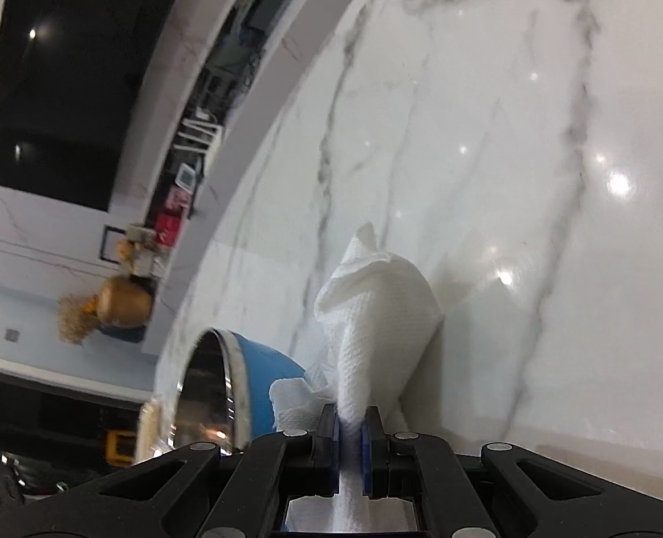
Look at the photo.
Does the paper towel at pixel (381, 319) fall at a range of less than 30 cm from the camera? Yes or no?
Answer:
yes
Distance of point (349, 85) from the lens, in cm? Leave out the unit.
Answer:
34.8
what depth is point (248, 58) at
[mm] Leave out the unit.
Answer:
1540
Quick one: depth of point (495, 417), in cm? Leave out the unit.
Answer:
14.1
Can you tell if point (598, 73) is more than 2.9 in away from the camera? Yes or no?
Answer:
yes
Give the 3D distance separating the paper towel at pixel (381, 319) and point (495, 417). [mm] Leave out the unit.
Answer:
57
